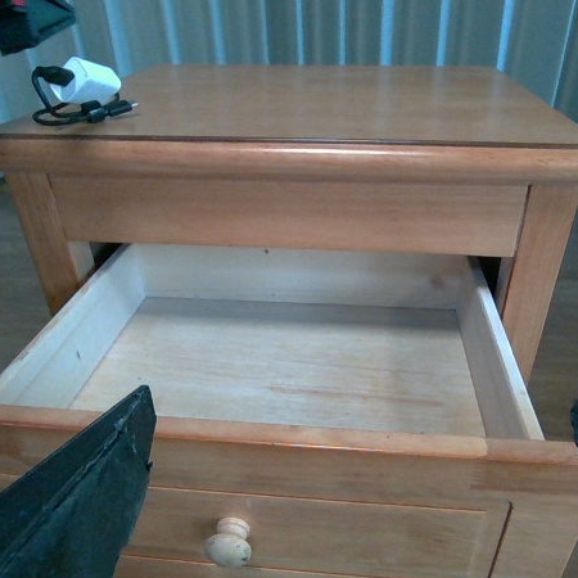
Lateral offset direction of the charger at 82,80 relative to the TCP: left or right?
Left!
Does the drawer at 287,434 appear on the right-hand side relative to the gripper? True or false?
false
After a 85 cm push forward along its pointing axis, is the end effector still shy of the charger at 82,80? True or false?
false
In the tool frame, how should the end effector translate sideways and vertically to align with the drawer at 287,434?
Left 21 mm, down 125 mm.
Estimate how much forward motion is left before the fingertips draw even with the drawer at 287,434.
109 mm.
